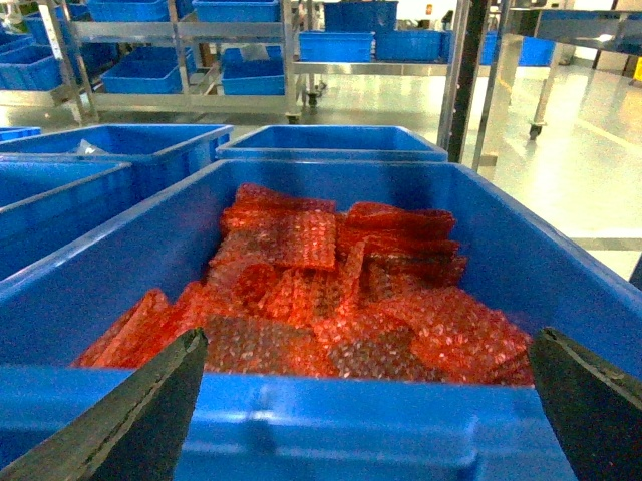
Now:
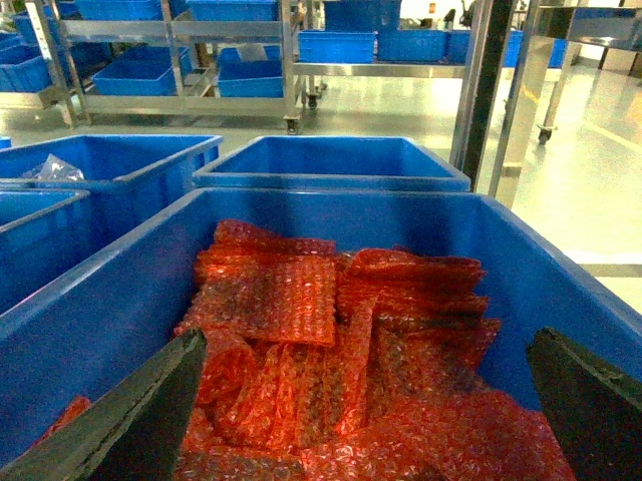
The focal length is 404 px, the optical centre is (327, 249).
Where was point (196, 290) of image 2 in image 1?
[222, 236]
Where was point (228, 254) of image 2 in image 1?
[247, 210]
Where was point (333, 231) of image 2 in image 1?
[333, 196]
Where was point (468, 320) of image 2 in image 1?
[442, 257]
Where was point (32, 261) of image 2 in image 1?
[92, 212]
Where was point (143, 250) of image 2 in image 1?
[186, 196]
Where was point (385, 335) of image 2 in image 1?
[375, 268]
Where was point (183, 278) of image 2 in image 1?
[211, 227]
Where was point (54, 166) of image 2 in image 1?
[87, 150]
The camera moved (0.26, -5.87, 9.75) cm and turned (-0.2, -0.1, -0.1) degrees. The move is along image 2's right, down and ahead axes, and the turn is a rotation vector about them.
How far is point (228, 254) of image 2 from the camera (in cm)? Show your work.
Same point in image 1: (247, 210)
Lens distortion: small
With the camera's turn undone = (247, 210) rotated by (0.2, 0.1, 0.1) degrees = (248, 208)
Parallax in y = 208 - 254 = -46 px
Pixels from centre = 208 - 249 = -41 px
Depth = (focal length · move down - pixels from centre · move ahead) / parallax = (404 · (-5.87) - (-41) · 9.75) / (-46) = (-2371.48 - (-399.75)) / (-46) = -1971.73 / (-46) = 42.9 cm
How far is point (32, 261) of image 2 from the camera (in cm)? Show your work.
Same point in image 1: (92, 212)
Lens distortion: small
With the camera's turn undone = (92, 212) rotated by (0.2, 0.1, 0.1) degrees = (93, 210)
Parallax in x = 93 - 32 = 61 px
Pixels from centre = 93 - 327 = -234 px
Depth = (focal length · move right - pixels from centre · move ahead) / parallax = (404 · 0.26 - (-234) · 9.75) / 61 = (105.04 - (-2281.5)) / 61 = 2386.54 / 61 = 39.1 cm
